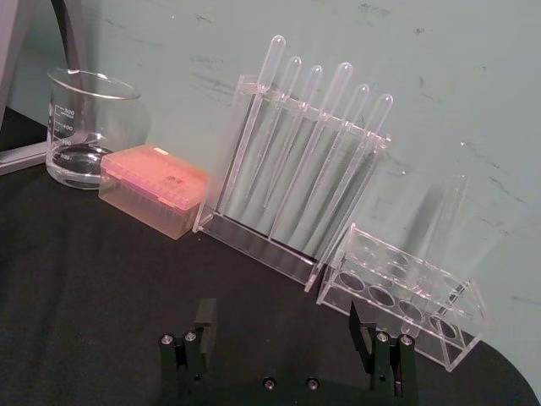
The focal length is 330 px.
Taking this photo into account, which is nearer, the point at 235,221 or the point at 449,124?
the point at 449,124

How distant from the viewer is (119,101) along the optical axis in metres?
0.357

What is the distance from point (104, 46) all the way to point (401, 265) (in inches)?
18.15

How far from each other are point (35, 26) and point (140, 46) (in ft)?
0.547

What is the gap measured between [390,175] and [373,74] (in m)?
0.111

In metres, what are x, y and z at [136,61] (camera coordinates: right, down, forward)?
(-0.167, -0.180, 0.419)

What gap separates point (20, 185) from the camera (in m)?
0.359

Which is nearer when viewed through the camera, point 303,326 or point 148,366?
point 148,366

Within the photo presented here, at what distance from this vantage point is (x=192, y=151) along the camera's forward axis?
439 millimetres

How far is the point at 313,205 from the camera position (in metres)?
0.413

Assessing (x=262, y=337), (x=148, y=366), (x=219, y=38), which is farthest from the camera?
(x=219, y=38)

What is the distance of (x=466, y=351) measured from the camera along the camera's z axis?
0.334m

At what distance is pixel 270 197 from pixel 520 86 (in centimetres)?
28.2

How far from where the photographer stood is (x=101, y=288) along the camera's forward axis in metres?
0.282

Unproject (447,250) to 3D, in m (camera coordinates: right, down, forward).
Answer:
(0.210, 0.056, 0.388)

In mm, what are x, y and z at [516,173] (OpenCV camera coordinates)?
(254, -30, 337)

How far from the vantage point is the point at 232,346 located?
279 millimetres

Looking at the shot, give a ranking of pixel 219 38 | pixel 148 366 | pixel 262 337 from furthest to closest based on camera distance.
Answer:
pixel 219 38 > pixel 262 337 > pixel 148 366

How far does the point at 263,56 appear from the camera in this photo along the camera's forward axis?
0.371 meters

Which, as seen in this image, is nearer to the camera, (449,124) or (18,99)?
(449,124)

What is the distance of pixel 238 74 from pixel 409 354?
34.2cm

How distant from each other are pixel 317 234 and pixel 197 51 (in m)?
0.266

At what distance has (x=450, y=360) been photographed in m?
0.348
